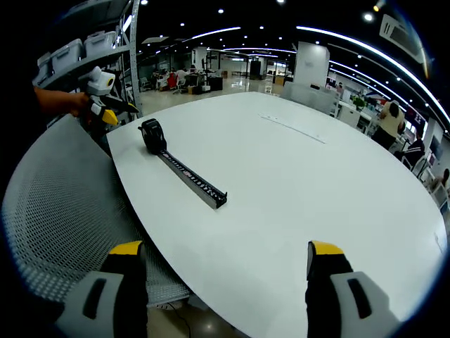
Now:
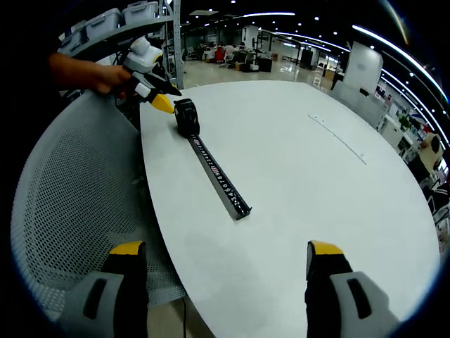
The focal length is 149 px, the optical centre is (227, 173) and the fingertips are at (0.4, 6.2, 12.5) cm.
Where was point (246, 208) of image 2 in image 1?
[222, 195]
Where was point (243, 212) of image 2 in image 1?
[220, 199]
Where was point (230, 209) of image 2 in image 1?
[209, 201]
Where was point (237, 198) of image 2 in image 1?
[212, 190]
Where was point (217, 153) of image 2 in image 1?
[186, 161]
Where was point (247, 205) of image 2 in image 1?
[222, 193]
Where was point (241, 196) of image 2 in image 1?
[215, 187]
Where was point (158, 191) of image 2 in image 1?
[138, 200]
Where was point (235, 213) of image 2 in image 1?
[214, 203]
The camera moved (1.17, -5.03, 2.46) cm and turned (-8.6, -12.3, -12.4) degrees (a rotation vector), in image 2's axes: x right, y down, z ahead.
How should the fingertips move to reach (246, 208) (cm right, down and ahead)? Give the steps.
Match in image 1: (222, 195)
Lens distortion: small
Without the rotation = (222, 195) rotated by (8.6, 12.3, 12.4) degrees = (252, 175)
Disparity in y = 175 - 208 = -33 px
Pixels from centre = 175 - 173 = 2 px
Depth = (focal length × move down - pixels from centre × move ahead) / disparity = (149 × (-5.03) - 2 × 2.46) / (-33) = (-749.47 - 4.92) / (-33) = -754.39 / (-33) = 22.9 cm
Right of the camera = (x - centre x) × depth / focal length = (246 - 227) × 22.9 / 149 = 2.9 cm
Down from the camera = (y - centre y) × depth / focal length = (208 - 173) × 22.9 / 149 = 5.4 cm
Offset = (right, down, depth) - fingertips = (2.9, 5.4, 22.9) - (0.4, 6.2, 12.5) = (2.5, -0.8, 10.4) cm
Would closing now pinch that exact spot? no
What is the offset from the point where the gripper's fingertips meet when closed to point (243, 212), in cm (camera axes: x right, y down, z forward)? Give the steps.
Match in image 1: (220, 199)
Lens distortion: small
Without the rotation = (220, 199) rotated by (8.6, 12.3, 12.4) degrees = (249, 178)
Disparity in y = 178 - 212 = -34 px
Pixels from centre = 178 - 173 = 5 px
Depth = (focal length × move down - pixels from centre × move ahead) / disparity = (149 × (-5.03) - 5 × 2.46) / (-34) = (-749.47 - 12.3) / (-34) = -761.77 / (-34) = 22.4 cm
Right of the camera = (x - centre x) × depth / focal length = (243 - 227) × 22.4 / 149 = 2.4 cm
Down from the camera = (y - centre y) × depth / focal length = (212 - 173) × 22.4 / 149 = 5.9 cm
Offset = (right, down, depth) - fingertips = (2.4, 5.9, 22.4) - (0.4, 6.2, 12.5) = (2.0, -0.3, 9.9) cm
Would closing now pinch that exact spot? no
